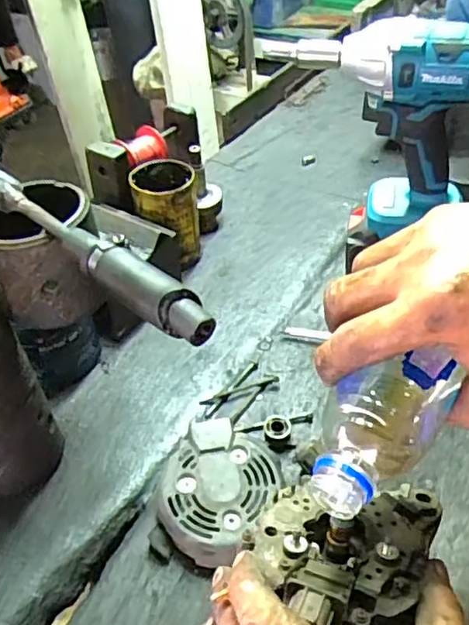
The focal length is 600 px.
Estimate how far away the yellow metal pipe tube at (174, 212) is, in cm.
73.0
